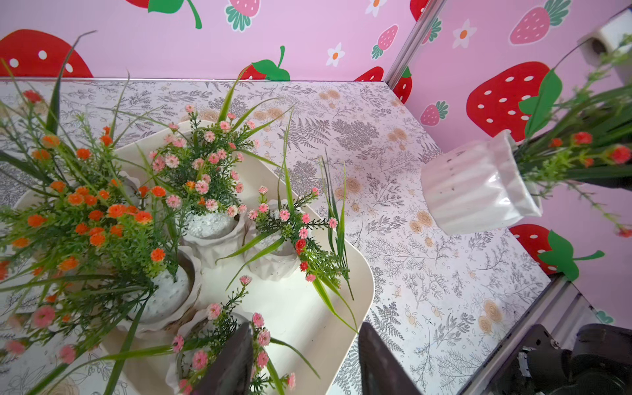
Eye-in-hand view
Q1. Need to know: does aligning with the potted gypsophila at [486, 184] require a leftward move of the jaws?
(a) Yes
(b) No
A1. b

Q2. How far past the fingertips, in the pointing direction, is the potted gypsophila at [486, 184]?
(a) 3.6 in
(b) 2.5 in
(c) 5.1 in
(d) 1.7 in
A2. c

